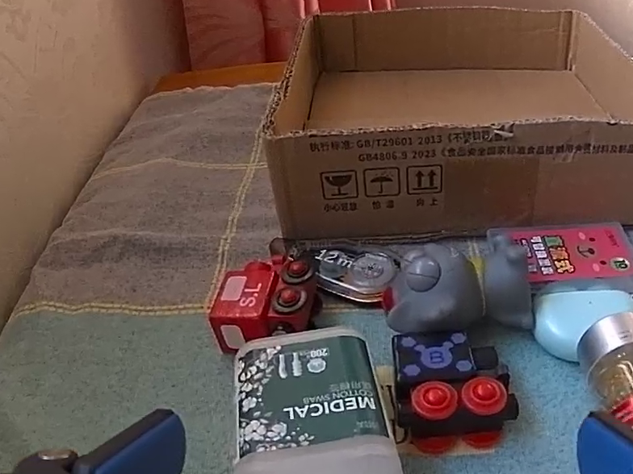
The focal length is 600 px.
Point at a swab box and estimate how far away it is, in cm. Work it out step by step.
Location: (315, 406)
Endpoints: (235, 447), (391, 425)
Size in pixels = sqrt((391 - 235)^2 + (447 - 425)^2) = 158 px
Physical size ≈ 6.1 cm
Depth = focal length * physical size / size in pixels = 600 * 6.1 / 158 = 23.2 cm
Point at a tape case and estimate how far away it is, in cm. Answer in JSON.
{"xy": [354, 269], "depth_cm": 33.8}
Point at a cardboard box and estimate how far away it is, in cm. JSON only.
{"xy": [475, 172], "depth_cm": 33.7}
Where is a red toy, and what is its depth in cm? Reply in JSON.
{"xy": [265, 301], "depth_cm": 29.8}
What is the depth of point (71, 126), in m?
0.446
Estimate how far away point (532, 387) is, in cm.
28.5
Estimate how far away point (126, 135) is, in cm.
48.9
